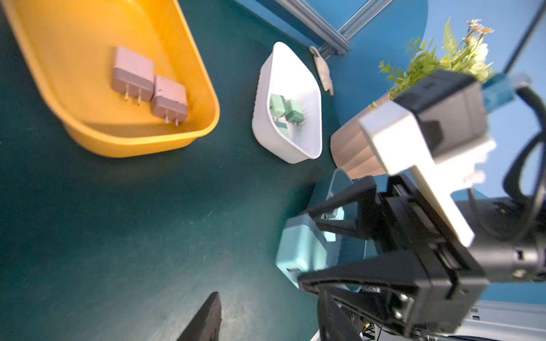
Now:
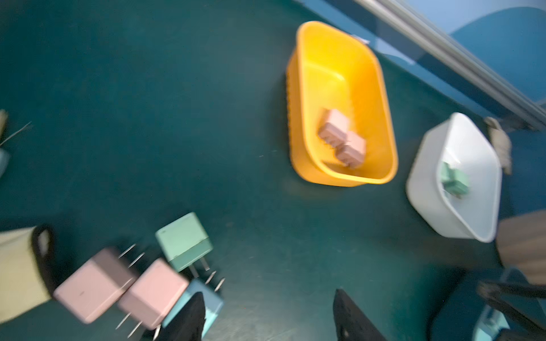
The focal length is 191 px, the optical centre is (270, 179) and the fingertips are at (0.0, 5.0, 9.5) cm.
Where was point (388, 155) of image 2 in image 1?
[209, 98]
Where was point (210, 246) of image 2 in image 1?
out of view
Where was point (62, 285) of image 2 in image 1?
out of view
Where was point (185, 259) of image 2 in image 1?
out of view
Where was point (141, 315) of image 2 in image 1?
out of view
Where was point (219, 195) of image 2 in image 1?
out of view
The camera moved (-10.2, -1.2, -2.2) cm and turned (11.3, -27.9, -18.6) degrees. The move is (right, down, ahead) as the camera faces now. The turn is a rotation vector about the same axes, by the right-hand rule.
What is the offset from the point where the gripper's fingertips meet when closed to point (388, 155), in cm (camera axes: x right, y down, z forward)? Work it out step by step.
Same point in image 1: (209, 98)
Lens distortion: small
With the camera's turn undone = (209, 98) rotated by (-11.3, 27.9, 18.6) degrees = (325, 140)
Shift in x = 325 - 388 = -63 px
Pixels from centre = 325 - 270 = 55 px
Depth = (focal length × move right - pixels from centre × move ahead) / shift = (191 × (-10.2) - 55 × (-2.2)) / (-63) = (-1948.2 - (-121)) / (-63) = -1827.2 / (-63) = 29.0 cm
Right of the camera ≈ 17.9 cm
Down from the camera ≈ -3.4 cm
Offset = (right, down, depth) - fingertips = (17.9, -3.4, 29.0) - (0.0, 5.0, 9.5) = (17.9, -8.4, 19.5) cm
Between the fingers? no
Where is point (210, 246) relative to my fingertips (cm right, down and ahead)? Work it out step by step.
Same point in image 1: out of view, so can't triangulate
Estimated depth ≈ 20.7 cm
Right of the camera ≈ -6.4 cm
Down from the camera ≈ 6.8 cm
Offset = (right, down, depth) - fingertips = (-6.4, 6.8, 20.7) - (0.0, 5.0, 9.5) = (-6.4, 1.8, 11.2) cm
Between the fingers? no
